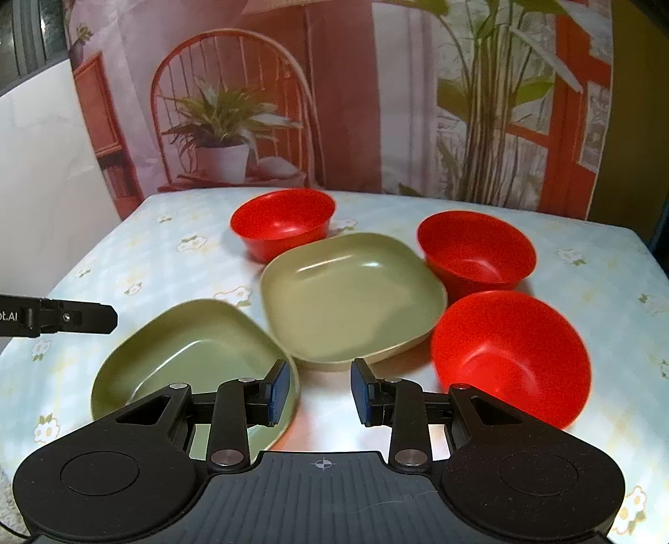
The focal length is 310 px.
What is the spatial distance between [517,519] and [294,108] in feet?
1.913

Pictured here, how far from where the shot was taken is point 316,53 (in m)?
0.399

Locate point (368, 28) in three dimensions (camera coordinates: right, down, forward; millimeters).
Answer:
(72, -400, 346)

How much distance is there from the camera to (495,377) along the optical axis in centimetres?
20.5

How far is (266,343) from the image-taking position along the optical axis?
0.225 metres

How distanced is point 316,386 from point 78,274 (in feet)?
1.432

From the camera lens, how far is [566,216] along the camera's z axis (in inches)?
16.15

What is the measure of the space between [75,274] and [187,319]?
33.3cm

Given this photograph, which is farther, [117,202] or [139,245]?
[117,202]

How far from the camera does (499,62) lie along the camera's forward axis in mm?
307

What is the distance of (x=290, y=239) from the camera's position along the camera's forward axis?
0.985 feet

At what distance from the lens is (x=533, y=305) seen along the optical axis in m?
0.197

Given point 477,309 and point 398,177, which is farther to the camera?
point 398,177

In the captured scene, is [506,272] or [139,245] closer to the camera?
[506,272]

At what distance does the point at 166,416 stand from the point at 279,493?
0.037 metres

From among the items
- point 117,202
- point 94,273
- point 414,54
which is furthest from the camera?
point 117,202

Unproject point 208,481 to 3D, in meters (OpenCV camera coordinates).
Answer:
(-0.022, 0.037, 0.050)

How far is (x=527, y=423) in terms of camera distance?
6.1cm

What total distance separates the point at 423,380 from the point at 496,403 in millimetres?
154

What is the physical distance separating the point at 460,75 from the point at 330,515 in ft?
1.701

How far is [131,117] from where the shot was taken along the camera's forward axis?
0.589 metres

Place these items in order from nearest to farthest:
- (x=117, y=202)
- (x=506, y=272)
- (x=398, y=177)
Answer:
(x=506, y=272), (x=398, y=177), (x=117, y=202)

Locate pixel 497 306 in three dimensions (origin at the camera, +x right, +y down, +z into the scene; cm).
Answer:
(13.3, 1.1, 20.9)
